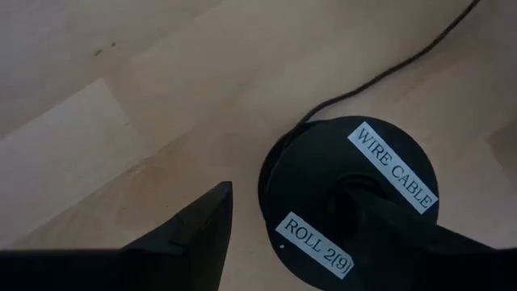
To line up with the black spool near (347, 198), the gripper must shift right.
